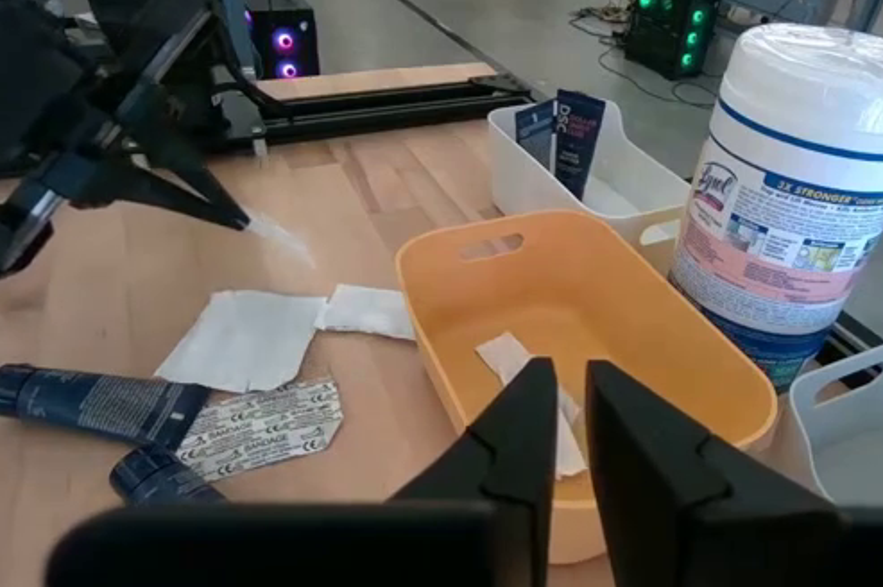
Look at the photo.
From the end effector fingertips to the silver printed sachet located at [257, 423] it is 0.284m.
